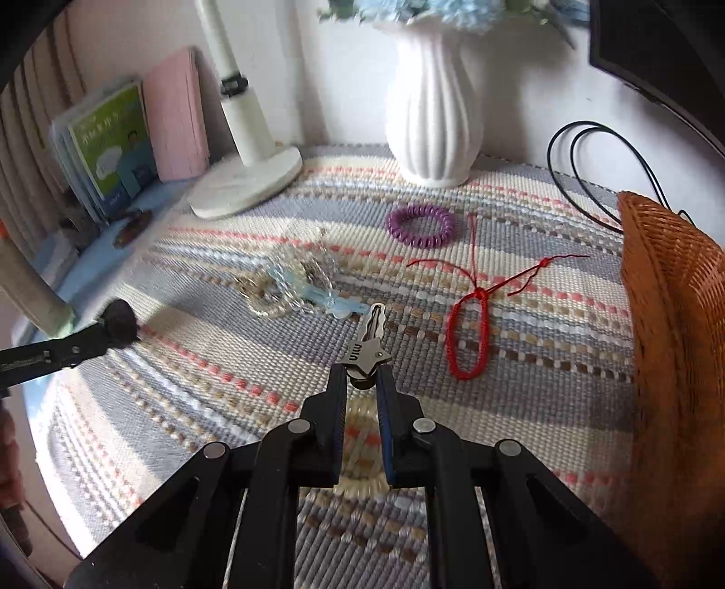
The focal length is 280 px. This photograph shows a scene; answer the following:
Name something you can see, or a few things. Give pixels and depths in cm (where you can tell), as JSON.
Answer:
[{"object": "clear bead bracelet", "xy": [290, 281]}, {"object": "wicker basket", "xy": [670, 308]}, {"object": "purple coil band", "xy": [420, 225]}, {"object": "red string bracelet", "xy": [469, 335]}, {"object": "metal hair clip", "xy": [367, 340], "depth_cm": 14.7}]

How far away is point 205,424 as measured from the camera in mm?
146

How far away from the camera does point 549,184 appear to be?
23.8 cm

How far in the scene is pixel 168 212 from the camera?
1.072ft

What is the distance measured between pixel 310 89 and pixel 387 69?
11.3 cm

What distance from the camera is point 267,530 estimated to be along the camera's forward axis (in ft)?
0.126

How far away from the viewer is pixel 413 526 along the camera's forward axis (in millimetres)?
101

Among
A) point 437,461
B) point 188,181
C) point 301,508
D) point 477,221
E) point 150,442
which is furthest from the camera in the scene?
point 188,181

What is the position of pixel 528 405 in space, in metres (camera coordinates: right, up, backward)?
(0.093, -0.059, -0.128)

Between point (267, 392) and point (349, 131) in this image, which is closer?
point (267, 392)

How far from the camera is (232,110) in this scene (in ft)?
0.833

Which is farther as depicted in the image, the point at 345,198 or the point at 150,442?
the point at 345,198

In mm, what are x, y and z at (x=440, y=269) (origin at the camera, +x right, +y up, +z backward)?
(56, 22, -193)

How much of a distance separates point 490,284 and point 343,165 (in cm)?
22.3

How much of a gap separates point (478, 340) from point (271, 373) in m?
0.129

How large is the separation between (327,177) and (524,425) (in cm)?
29.7

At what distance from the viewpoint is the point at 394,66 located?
0.237m

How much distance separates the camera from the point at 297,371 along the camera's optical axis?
16.3 centimetres
